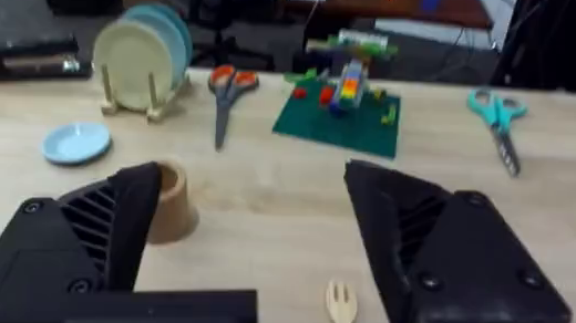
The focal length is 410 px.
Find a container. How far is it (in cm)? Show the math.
Location: (168, 201)
Edges: (170, 242), (181, 166)
Size in the image = sqrt((181 - 170)**2 + (242 - 166)**2) = 77 px
Physical size ~ 7.3 cm
Distance from the camera = focal length * physical size / size in the image = 410 * 7.3 / 77 = 38.9 cm
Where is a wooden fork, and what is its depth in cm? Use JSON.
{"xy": [341, 308], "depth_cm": 33.7}
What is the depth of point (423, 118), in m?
0.580
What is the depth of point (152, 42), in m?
0.513
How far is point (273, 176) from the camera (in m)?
0.471
